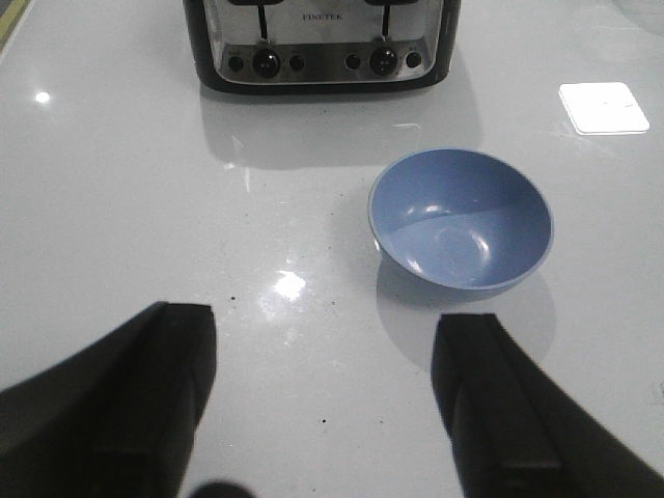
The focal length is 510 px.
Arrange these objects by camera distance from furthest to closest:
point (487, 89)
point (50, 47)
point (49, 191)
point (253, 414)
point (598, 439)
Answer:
point (50, 47), point (487, 89), point (49, 191), point (253, 414), point (598, 439)

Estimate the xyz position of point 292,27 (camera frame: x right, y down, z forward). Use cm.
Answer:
(-3.8, -18.4, 47.4)

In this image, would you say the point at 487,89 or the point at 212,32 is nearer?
the point at 212,32

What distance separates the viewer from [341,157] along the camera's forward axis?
48.7 centimetres

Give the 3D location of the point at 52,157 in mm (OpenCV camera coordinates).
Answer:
(-265, -65, 486)

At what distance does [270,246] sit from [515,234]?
196 millimetres

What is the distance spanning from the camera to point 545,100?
1.766 feet

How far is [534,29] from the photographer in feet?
2.027

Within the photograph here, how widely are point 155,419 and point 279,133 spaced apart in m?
0.445

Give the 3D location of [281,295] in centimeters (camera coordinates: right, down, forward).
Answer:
(-4.0, 5.4, 39.5)

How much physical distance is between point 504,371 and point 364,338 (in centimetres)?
29.0

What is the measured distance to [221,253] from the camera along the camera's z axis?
1.374 feet

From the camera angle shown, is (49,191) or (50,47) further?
(50,47)

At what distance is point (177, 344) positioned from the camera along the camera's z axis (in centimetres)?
9.7

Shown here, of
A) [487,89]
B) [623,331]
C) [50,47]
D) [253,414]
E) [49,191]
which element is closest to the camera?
[253,414]

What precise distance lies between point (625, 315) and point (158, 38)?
55.9cm

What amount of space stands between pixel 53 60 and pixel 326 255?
1.339ft

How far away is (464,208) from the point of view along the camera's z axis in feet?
1.416

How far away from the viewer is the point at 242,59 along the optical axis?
1.623ft

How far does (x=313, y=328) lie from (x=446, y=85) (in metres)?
0.319

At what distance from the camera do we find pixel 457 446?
93 mm

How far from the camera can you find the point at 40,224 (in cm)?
43.7
